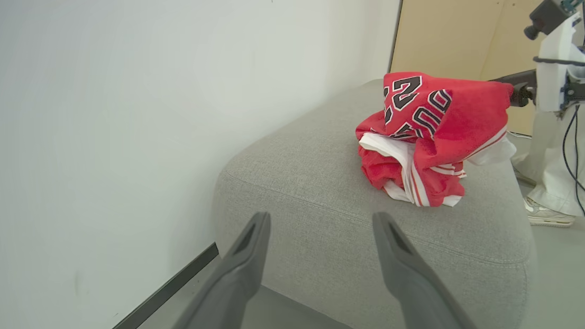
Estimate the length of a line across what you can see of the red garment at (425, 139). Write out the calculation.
Real span ≈ 22.9 cm
Endpoints: (355, 131), (513, 150)
Span in the image = √((513 - 355)² + (150 - 131)²) = 159 px
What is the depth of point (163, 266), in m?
0.540
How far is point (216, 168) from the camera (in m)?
0.591
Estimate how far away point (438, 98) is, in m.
0.302
